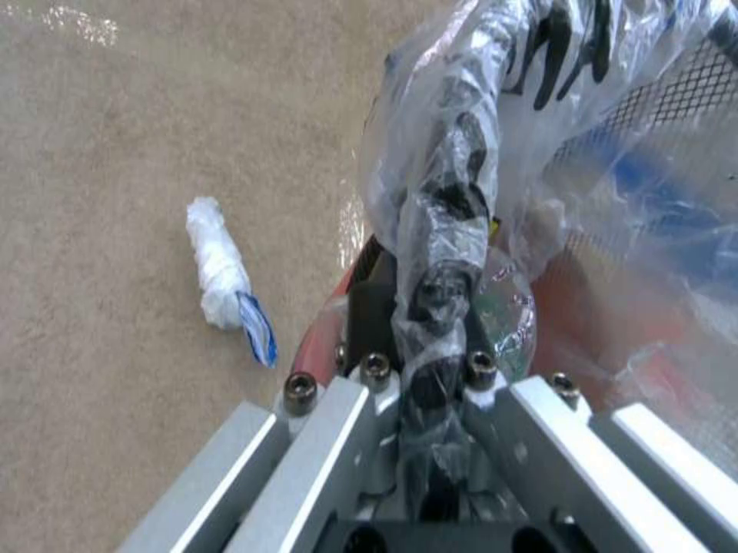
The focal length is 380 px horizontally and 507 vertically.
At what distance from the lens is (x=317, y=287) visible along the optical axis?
554 mm

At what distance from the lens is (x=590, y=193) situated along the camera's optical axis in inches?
7.13

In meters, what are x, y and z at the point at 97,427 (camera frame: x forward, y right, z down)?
(0.405, -0.296, 0.123)

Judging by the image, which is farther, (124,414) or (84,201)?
(84,201)

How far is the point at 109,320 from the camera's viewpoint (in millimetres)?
444

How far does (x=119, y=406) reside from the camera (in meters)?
0.419

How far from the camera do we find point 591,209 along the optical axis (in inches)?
7.23

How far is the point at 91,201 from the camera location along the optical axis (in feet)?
1.588

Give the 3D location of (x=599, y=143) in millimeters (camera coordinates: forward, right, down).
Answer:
(167, 101, -44)

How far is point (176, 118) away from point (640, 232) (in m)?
0.597

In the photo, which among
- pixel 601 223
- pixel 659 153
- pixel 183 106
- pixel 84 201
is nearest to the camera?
pixel 659 153

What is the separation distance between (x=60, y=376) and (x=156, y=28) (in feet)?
1.436

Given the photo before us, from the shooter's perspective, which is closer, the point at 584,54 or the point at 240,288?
the point at 584,54

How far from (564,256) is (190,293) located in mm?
444

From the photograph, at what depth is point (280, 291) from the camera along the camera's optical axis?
533mm

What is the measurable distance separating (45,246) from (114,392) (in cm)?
16.2

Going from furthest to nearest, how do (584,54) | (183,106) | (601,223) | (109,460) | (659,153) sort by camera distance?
(183,106), (109,460), (601,223), (659,153), (584,54)

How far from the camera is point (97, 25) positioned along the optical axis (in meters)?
0.577

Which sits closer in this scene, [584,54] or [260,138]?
[584,54]

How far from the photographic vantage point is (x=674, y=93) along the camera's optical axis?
15.1 centimetres

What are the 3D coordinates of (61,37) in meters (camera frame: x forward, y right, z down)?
(0.551, -0.454, -0.262)

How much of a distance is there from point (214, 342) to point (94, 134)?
0.921ft

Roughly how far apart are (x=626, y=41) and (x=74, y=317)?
535mm
